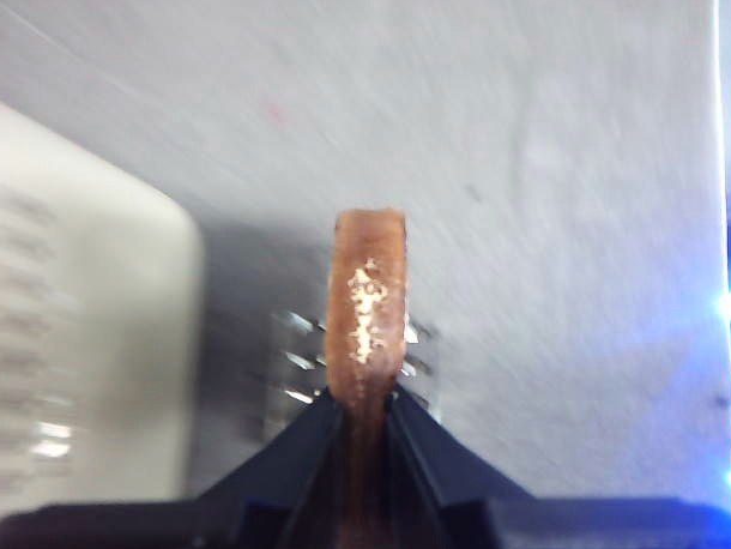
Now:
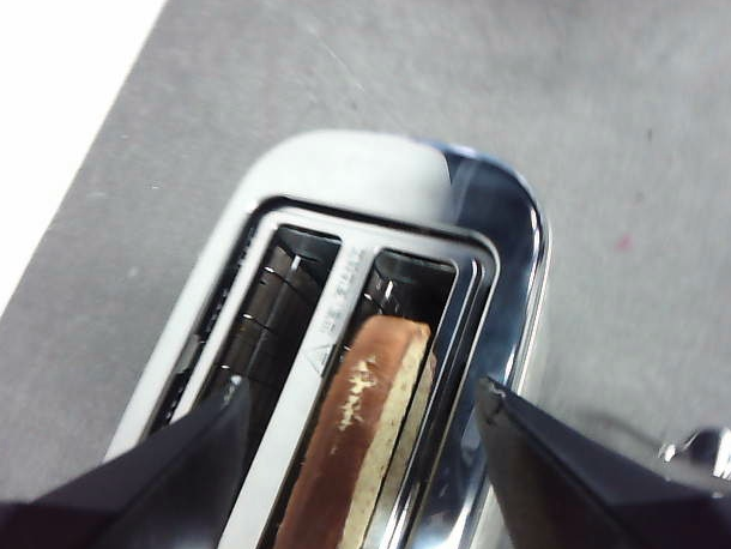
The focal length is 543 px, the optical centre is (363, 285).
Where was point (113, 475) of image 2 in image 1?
on the gripper
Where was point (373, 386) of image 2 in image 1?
moved
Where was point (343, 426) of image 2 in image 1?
moved
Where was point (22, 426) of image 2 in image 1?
out of view
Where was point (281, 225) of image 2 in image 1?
out of view
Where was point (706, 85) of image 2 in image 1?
out of view
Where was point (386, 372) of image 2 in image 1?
moved
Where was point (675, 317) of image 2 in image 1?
[331, 186]
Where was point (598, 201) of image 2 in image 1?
[245, 70]
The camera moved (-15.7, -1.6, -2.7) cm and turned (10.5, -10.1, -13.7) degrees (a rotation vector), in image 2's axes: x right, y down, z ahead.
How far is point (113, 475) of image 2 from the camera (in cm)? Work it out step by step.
In image 1: it moves with the camera, so can't triangulate
Estimated depth ≈ 8.6 cm
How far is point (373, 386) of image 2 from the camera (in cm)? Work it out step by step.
In image 1: it moved, so can't triangulate
Estimated depth ≈ 16.0 cm
